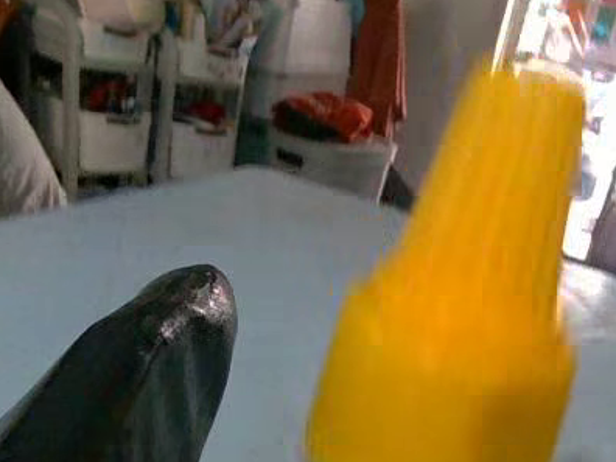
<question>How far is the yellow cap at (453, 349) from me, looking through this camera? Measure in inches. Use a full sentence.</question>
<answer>The range from the camera to the yellow cap at (453, 349) is 2.8 inches.</answer>
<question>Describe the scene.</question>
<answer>A blurry, ridged yellow object that tapers upward fills the right foreground, with a dark gripper finger at the lower left. Behind them is a pale bluish-grey surface. In the background are light-coloured drawers or bins with red and other items, a hanging reddish cloth and a bright area on the right.</answer>
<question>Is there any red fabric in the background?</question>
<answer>Yes, on a light-coloured bin</answer>
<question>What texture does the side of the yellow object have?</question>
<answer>Vertical ridges</answer>
